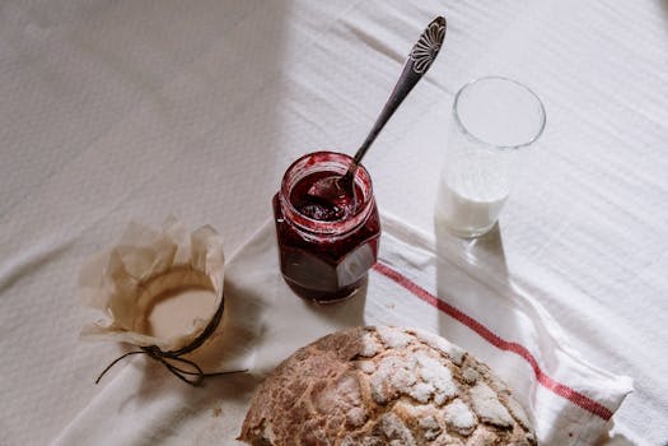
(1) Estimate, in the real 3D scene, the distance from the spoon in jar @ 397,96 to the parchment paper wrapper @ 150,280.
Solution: about 21.5 centimeters
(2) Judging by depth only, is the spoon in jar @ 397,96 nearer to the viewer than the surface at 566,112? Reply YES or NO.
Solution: YES
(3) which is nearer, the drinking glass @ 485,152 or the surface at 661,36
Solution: the drinking glass @ 485,152
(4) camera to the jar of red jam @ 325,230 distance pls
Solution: about 67.8 centimeters
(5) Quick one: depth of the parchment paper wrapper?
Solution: about 73.1 centimeters
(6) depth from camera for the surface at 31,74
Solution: about 84.6 centimeters
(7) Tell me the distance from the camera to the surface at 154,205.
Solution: about 79.3 centimeters
